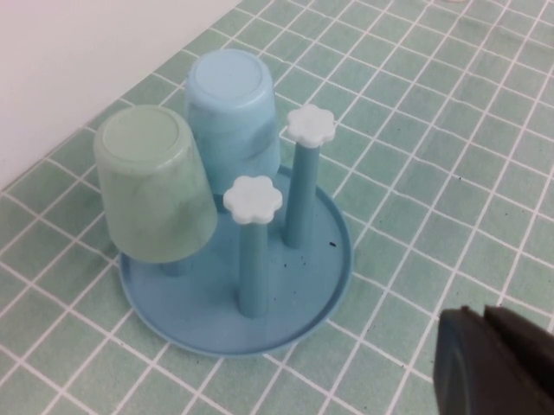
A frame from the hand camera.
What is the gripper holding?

The gripper doesn't appear to be holding anything.

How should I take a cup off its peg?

Grip its sides gently and lift straight up.

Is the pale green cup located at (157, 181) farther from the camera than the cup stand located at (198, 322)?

No.

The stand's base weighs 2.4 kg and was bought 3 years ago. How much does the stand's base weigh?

The stand's base weighs 2.4 kg.

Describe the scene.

A round blue stand with upright pegs sits on a pale green tiled surface. Two upside-down cups, one pale green and one light blue, hang over pegs, while two pegs with white flower-shaped tops are bare. A dark object shows at the lower right edge.

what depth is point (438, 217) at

45.4 cm.

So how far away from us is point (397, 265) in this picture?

42.4 cm.

